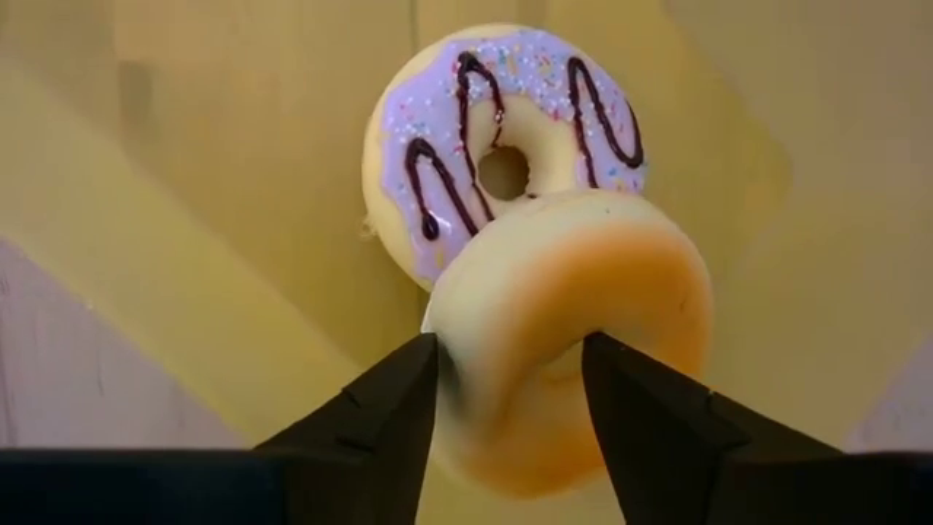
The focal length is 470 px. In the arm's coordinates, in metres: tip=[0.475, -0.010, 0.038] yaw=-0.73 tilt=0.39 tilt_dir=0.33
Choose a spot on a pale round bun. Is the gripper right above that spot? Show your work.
Pale round bun: at (583, 315)
Going straight down, the gripper lands at: (514, 349)
Offset right in the image ≈ 0.014 m
Offset up in the image ≈ 0.008 m
Image right, in the arm's axes = (cos(yaw), sin(yaw)) = (cos(-0.73), sin(-0.73)) = (0.745, -0.667)
Image up, in the arm's axes = (-sin(yaw), cos(yaw)) = (0.667, 0.745)
Move = offset right × image right + offset up × image up = 0.014 × (0.745, -0.667) + 0.008 × (0.667, 0.745) = (0.016, -0.003) m
New position = tip + move = (0.475, -0.010) + (0.016, -0.003) = (0.491, -0.013) m
Distance to move = √(0.016² + (-0.003)²) = 0.016 m
Lined up (within 0.02 m)? 0.016 < 0.02, so yes
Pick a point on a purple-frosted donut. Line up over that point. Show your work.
Purple-frosted donut: at (503, 131)
Going straight down, the gripper lands at: (514, 349)
Offset right in the image ≈ 0.004 m
Offset up in the image ≈ 0.056 m
Image right, in the arm's axes = (cos(yaw), sin(yaw)) = (cos(-0.73), sin(-0.73)) = (0.745, -0.667)
Image up, in the arm's axes = (-sin(yaw), cos(yaw)) = (0.667, 0.745)
Move = offset right × image right + offset up × image up = 0.004 × (0.745, -0.667) + 0.056 × (0.667, 0.745) = (0.040, 0.039) m
New position = tip + move = (0.475, -0.010) + (0.040, 0.039) = (0.515, 0.029) m
Distance to move = √(0.040² + 0.039²) = 0.056 m
Lined up already (within 0.02 m)? 0.056 ≥ 0.02, so no
